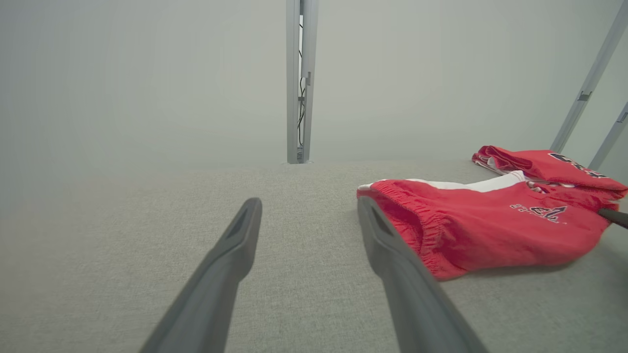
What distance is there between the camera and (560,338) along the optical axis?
0.186 m

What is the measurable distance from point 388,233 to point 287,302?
149 millimetres

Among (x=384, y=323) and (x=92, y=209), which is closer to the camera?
(x=384, y=323)

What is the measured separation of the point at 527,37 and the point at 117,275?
1069 millimetres

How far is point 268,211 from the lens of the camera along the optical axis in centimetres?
30.5

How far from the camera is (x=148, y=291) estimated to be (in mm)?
203

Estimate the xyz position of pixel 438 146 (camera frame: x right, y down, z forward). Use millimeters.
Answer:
(428, -137, 823)

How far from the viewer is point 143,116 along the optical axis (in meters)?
0.604

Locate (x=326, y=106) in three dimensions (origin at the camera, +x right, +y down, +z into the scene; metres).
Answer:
(0.036, -0.231, 0.694)

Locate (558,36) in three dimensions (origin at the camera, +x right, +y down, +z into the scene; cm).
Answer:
(74.6, -45.9, 68.9)

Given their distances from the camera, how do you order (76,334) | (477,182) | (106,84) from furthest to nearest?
1. (106,84)
2. (477,182)
3. (76,334)

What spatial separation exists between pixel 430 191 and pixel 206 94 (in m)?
0.573

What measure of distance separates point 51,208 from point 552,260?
591mm

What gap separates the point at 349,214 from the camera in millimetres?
306

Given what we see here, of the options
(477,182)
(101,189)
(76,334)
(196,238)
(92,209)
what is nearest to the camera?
(76,334)

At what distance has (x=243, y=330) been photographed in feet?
0.592

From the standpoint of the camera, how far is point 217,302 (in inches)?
2.37

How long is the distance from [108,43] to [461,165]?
0.804 metres

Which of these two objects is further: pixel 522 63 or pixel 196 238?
pixel 522 63

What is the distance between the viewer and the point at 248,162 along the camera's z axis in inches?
28.35

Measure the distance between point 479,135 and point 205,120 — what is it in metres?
0.878

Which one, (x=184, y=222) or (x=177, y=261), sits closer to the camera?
(x=177, y=261)

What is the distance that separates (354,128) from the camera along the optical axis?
2.431ft
